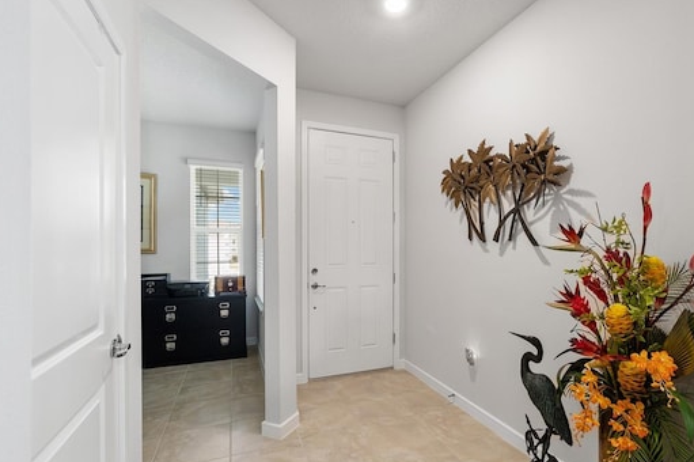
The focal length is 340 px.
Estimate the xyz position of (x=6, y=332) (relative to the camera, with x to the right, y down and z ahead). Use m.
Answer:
(-0.44, 0.13, 0.48)

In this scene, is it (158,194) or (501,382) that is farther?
(158,194)

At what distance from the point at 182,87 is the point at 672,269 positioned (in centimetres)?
357

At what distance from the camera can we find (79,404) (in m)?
1.00

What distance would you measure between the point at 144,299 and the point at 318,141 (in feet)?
7.71

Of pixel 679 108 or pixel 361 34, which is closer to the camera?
pixel 679 108

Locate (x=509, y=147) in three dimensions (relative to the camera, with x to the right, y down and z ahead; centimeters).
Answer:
(101, -51, 202)

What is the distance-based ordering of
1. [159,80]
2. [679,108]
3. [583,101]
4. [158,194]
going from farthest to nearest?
[158,194] > [159,80] > [583,101] > [679,108]

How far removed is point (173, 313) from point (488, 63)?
11.9 ft

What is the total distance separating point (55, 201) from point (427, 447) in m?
2.12

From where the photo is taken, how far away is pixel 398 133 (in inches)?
132

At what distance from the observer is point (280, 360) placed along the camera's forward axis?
221 cm

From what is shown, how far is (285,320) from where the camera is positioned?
7.34 ft

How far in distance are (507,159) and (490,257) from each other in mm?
637

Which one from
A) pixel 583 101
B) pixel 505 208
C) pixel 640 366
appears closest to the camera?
pixel 640 366

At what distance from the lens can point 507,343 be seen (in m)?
2.05

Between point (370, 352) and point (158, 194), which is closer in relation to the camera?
point (370, 352)

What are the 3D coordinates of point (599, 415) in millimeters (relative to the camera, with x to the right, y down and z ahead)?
(959, 696, 1206)

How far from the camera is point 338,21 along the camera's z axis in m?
2.18

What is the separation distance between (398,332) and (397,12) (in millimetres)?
2637

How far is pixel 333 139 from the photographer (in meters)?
3.14

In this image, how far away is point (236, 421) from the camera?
2.40 m

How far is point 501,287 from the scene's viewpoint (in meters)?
2.10
